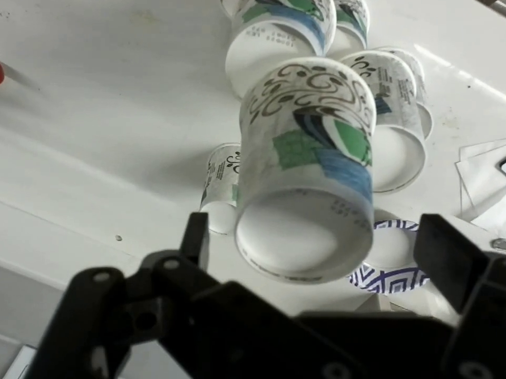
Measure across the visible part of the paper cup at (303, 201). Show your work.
Actual span: about 13.2 cm
Endpoints: (302, 283), (307, 58)
Span in the image = sqrt((307 - 302)^2 + (283 - 58)^2) = 225 px
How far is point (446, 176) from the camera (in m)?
0.52
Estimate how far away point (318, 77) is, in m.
0.22
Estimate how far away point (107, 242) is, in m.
0.70
